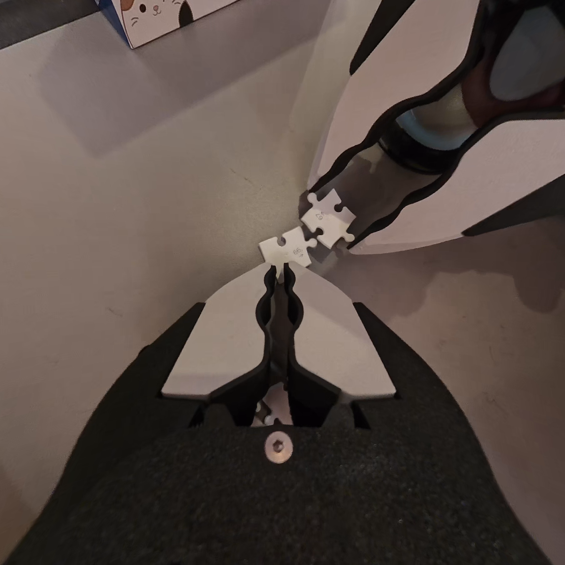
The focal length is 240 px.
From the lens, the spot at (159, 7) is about 138 mm away.
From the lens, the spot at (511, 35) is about 84 mm away.
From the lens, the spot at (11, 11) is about 137 mm away.
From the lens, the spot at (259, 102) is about 159 mm away.
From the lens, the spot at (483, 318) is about 171 mm away.
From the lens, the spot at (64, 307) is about 126 mm away.
